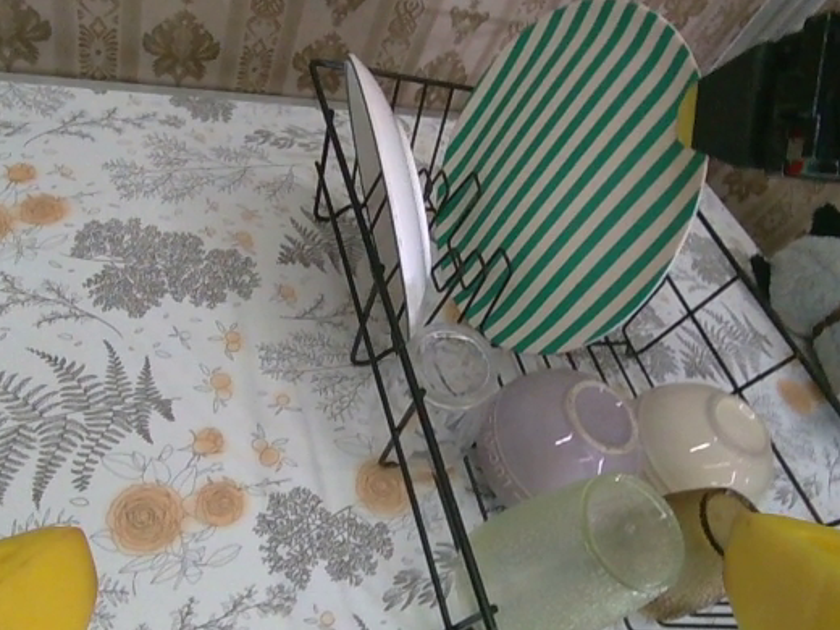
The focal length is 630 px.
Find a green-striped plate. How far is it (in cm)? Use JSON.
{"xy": [574, 175], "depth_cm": 41.3}
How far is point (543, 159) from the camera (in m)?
0.435
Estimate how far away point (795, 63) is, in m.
0.271
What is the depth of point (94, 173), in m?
0.483
